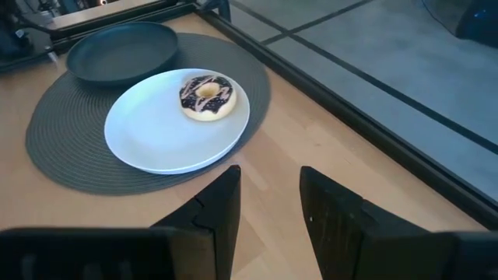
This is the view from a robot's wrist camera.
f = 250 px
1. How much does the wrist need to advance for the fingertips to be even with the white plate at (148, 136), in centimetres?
22.6cm.
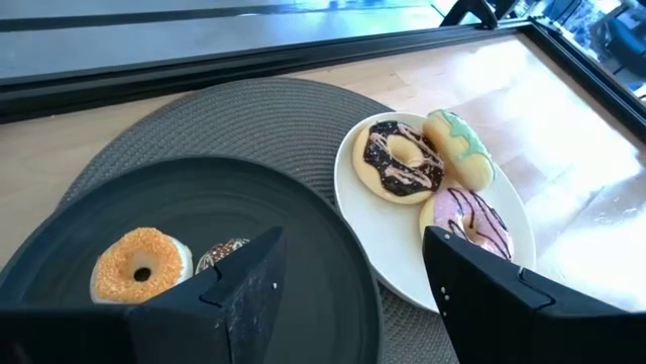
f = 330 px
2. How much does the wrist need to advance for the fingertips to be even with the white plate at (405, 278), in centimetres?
10.1cm.
